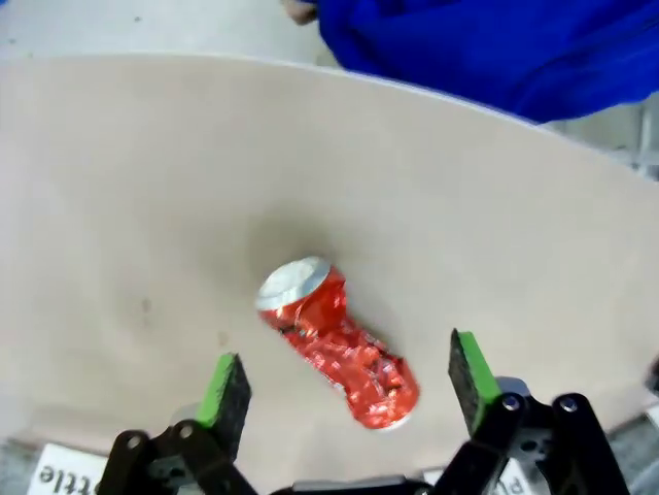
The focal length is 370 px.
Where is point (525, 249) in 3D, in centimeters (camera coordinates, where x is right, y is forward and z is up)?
(15.7, 27.2, 0.3)

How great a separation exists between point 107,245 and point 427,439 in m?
0.30

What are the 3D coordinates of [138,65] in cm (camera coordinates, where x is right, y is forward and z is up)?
(-12.1, 19.5, 11.8)

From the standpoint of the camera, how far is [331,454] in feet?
0.93

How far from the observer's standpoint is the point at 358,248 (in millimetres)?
247

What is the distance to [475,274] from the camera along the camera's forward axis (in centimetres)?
26.8

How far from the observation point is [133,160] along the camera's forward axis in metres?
0.21

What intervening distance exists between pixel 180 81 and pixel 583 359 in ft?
1.43

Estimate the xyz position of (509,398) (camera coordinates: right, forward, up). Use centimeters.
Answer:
(5.2, 9.5, -4.2)

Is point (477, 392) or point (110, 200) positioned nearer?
point (477, 392)

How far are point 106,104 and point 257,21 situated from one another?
1.12m

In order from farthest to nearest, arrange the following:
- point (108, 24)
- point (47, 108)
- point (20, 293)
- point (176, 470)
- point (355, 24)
point (108, 24), point (355, 24), point (20, 293), point (47, 108), point (176, 470)

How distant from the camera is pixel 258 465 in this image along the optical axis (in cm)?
27.5

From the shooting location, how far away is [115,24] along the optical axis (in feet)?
3.23

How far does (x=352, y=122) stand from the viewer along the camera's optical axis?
22.8cm

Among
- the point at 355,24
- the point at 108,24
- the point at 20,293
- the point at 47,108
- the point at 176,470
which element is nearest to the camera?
the point at 176,470

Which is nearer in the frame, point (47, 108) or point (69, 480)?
point (47, 108)

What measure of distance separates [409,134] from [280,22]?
1128 mm

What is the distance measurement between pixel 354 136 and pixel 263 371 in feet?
0.57

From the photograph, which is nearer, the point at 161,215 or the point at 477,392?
the point at 477,392

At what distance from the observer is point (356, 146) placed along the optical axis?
23.2 centimetres

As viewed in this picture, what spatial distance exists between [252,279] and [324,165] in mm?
87

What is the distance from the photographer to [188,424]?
10.1 cm
